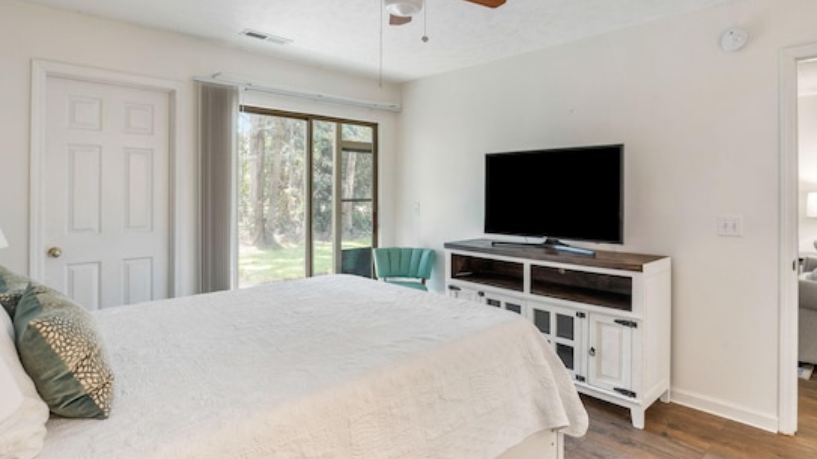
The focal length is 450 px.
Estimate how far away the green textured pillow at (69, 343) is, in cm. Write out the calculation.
Endpoints: (37, 283), (83, 418)
Real size ~ 36.9 cm
Size in pixels = sqrt((83 - 37)**2 + (418 - 283)**2) = 143 px
Depth = focal length * real size / size in pixels = 450 * 36.9 / 143 = 116.1 cm
